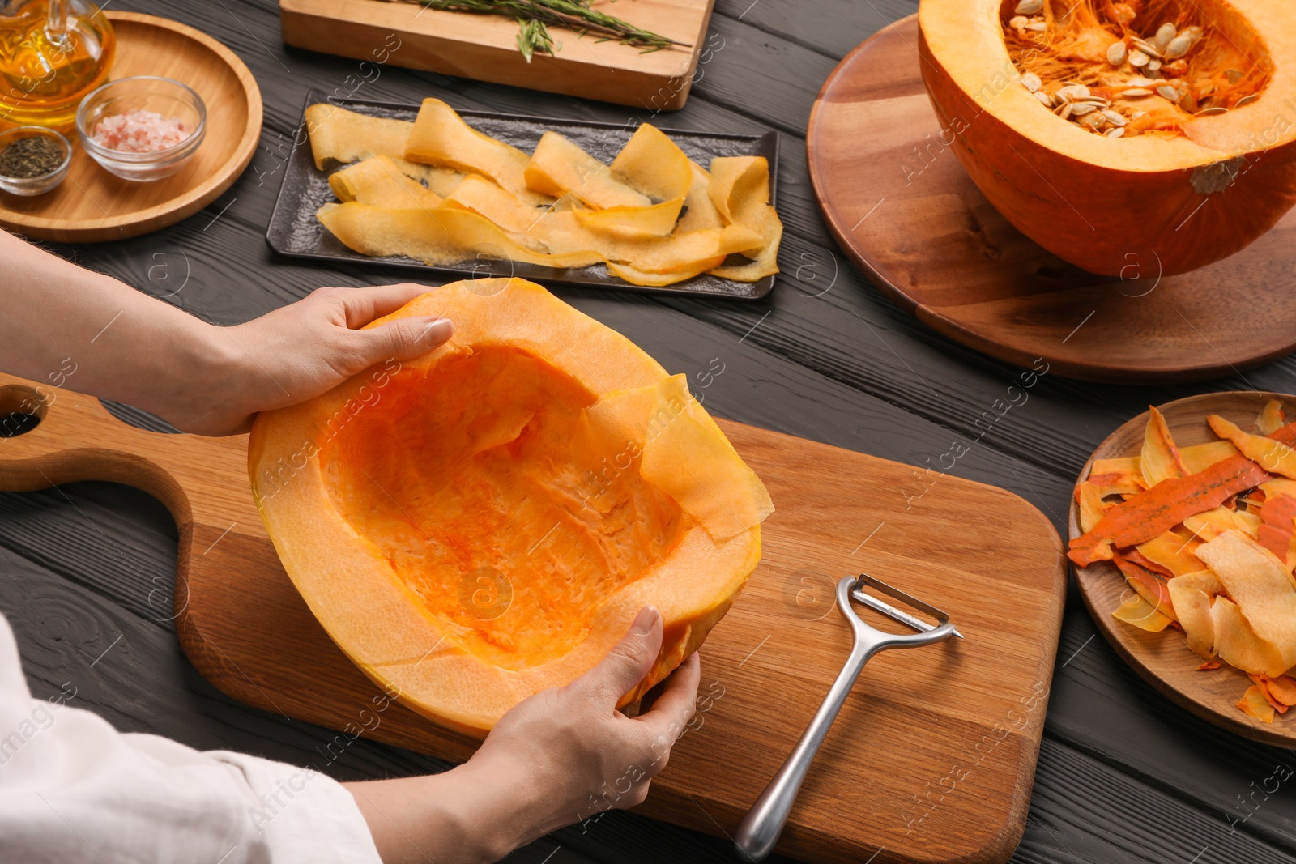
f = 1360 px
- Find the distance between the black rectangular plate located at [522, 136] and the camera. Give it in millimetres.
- From the lens, the black rectangular plate located at [522, 136] is about 863 mm away.
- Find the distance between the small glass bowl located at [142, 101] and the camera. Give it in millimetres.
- From the lens, the small glass bowl located at [142, 101] is about 832 mm away.
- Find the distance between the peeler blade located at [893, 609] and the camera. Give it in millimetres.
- From the lens, the peeler blade located at [893, 609] is about 670 mm away.
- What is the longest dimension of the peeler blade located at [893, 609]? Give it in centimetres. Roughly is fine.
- The true length of the peeler blade located at [893, 609], not its pixel size, is 6 cm.
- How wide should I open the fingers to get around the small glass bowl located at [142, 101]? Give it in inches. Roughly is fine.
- The real width of the small glass bowl located at [142, 101] is roughly 3 in.
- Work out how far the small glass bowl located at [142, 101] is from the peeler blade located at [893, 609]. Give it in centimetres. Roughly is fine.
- In the real scene, the small glass bowl located at [142, 101] and the peeler blade located at [893, 609] are separated by 54 cm, point to point.
